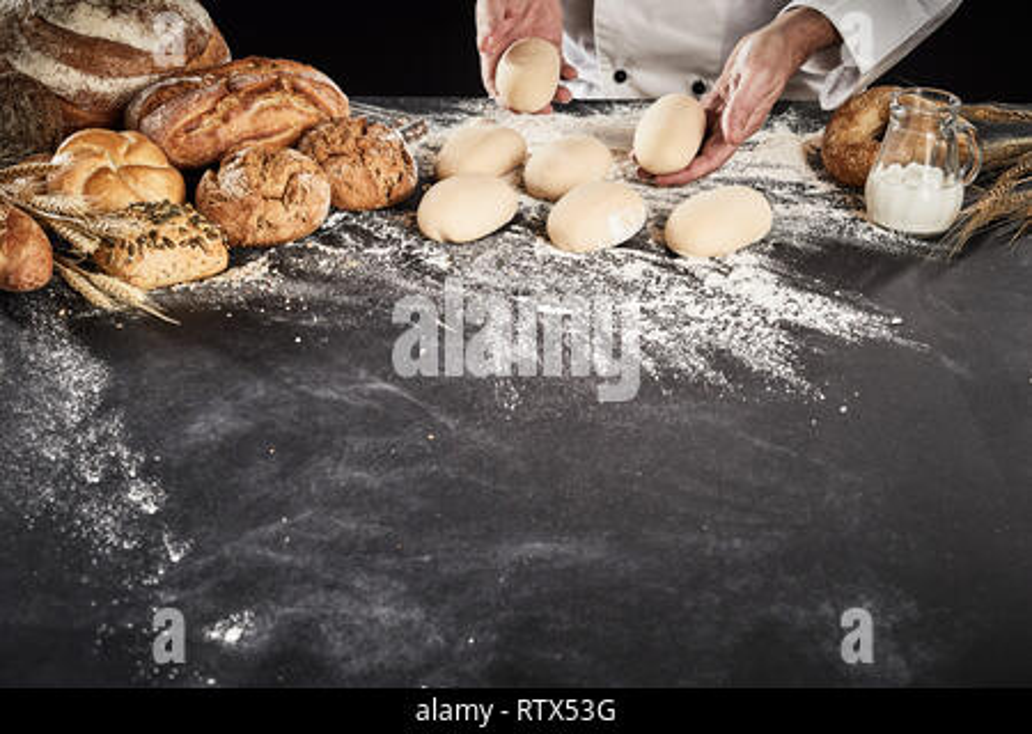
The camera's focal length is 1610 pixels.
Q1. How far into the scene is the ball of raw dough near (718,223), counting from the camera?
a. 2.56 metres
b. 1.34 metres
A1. b

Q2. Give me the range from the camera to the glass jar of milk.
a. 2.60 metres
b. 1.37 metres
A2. b

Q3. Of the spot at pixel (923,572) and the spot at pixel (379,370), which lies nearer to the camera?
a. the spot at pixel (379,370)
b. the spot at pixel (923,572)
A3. b

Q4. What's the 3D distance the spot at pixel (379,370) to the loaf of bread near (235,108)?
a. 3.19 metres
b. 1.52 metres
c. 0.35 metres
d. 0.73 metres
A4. c

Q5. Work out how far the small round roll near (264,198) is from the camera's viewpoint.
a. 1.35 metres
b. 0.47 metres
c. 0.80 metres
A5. a

